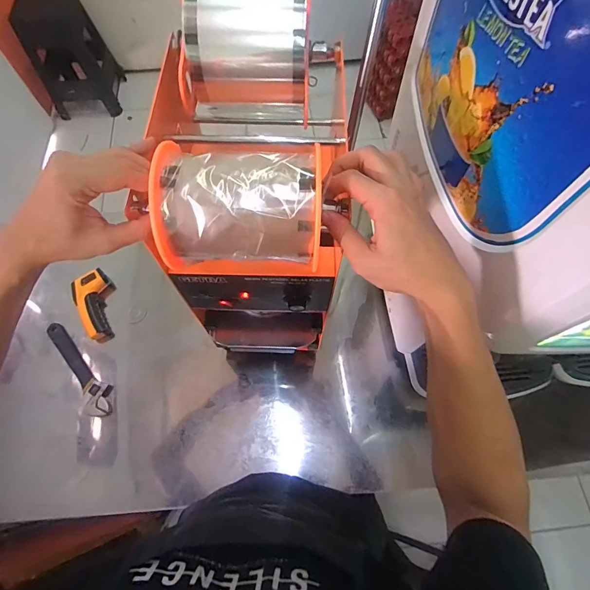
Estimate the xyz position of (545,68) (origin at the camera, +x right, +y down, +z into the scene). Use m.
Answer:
(0.181, -0.163, 0.259)

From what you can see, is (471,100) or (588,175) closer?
(588,175)

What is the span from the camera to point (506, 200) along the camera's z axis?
0.32 m

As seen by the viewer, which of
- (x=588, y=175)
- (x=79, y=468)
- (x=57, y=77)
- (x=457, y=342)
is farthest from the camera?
(x=57, y=77)

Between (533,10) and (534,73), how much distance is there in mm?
43

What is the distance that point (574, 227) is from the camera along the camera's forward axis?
0.25 meters

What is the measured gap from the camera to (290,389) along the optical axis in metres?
0.74

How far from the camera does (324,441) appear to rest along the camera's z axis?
27.23 inches

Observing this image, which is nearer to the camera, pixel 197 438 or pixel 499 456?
pixel 499 456

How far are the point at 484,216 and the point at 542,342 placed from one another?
13.5 cm

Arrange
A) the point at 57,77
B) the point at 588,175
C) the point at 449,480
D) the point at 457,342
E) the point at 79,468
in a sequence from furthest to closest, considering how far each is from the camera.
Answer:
the point at 57,77 > the point at 79,468 > the point at 449,480 > the point at 457,342 > the point at 588,175

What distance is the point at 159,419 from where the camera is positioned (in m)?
0.73

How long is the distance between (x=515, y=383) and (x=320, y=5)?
2.05 m

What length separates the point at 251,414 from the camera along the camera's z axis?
28.36 inches

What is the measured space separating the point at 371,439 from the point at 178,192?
585 millimetres

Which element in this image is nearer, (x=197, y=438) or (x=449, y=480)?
(x=449, y=480)

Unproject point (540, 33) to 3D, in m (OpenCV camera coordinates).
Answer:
(0.177, -0.189, 0.260)

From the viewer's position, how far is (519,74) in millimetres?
284

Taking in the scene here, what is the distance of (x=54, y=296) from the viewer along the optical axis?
0.82 m

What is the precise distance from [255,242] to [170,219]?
0.237 feet

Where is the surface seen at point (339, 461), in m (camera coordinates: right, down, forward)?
(0.082, 0.311, 0.671)

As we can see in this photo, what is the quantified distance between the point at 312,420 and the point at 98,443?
0.42 m

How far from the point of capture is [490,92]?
0.32 m
